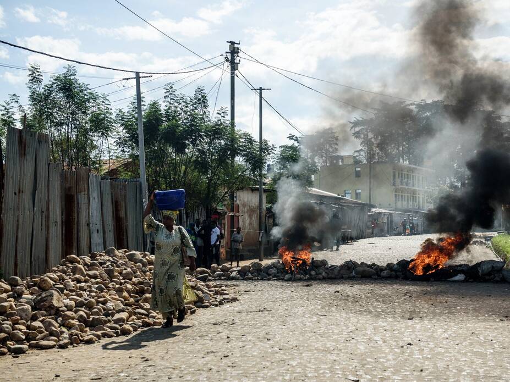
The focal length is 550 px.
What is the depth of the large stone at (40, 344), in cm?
691.4
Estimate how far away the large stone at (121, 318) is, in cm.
824.2
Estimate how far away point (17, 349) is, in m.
6.59
